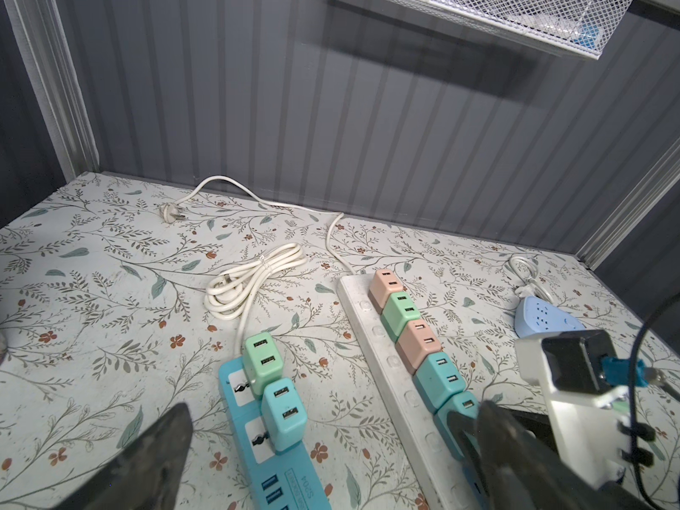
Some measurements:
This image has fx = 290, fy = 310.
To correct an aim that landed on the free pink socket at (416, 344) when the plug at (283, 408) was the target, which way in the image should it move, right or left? Left.
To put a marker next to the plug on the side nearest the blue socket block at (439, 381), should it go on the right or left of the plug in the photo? Right.
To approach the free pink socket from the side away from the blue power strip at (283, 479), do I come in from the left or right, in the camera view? Right.
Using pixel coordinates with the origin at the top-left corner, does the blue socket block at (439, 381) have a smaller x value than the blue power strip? No.
